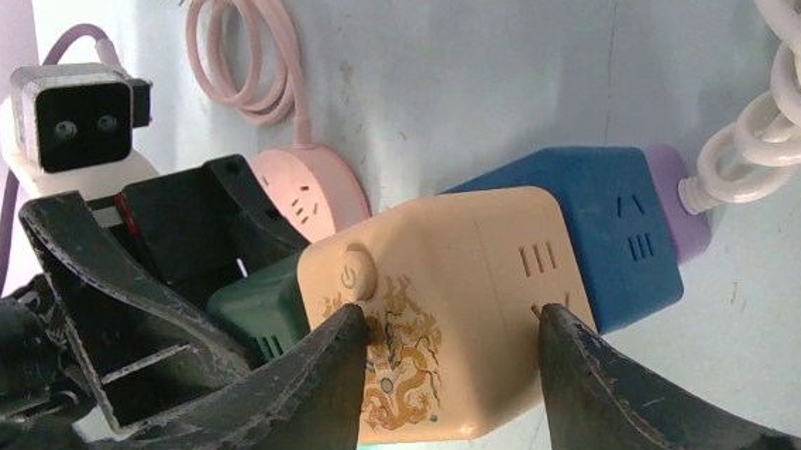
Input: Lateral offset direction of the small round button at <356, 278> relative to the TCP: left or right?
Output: left
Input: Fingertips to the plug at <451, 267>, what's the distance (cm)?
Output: 1.5
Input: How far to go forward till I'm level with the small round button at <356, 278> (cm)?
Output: 0.8
